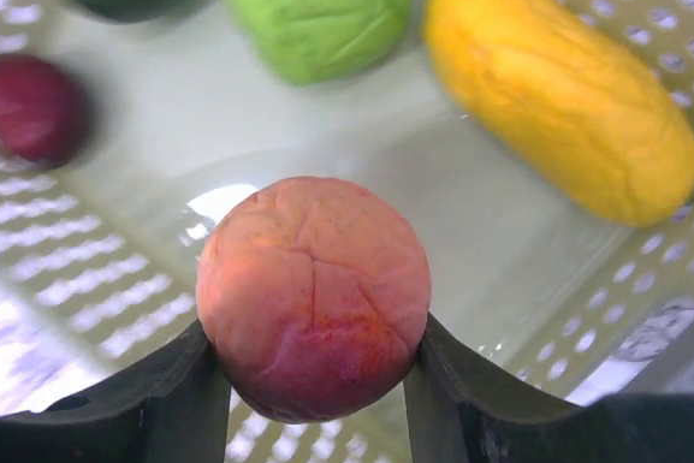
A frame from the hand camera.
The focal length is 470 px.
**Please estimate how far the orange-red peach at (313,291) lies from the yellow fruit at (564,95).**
The distance is about 115 mm.

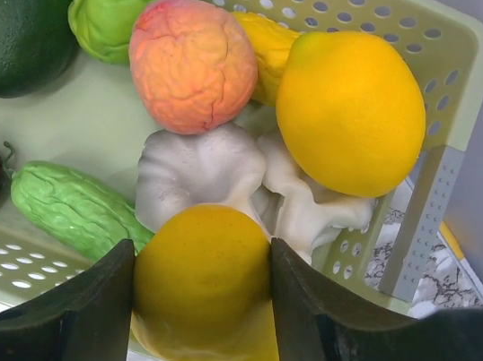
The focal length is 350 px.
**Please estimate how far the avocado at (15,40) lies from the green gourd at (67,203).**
The distance is about 95 mm.

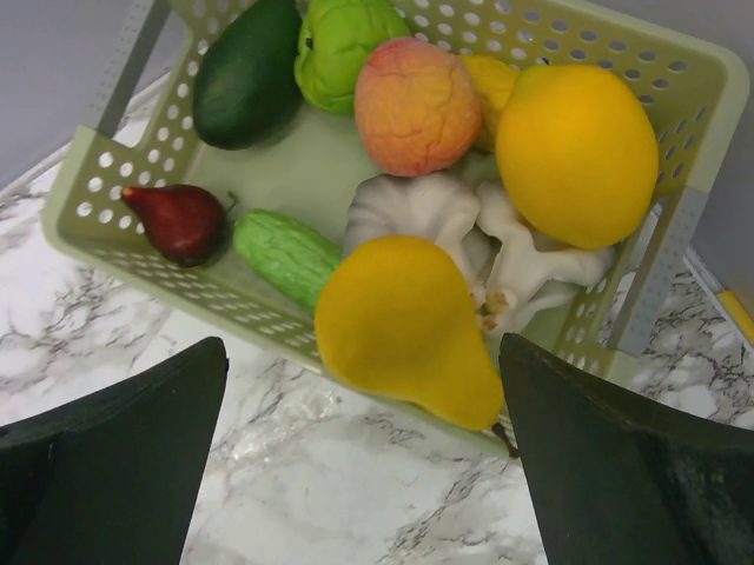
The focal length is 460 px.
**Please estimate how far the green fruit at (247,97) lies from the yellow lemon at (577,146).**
The distance is about 185 mm.

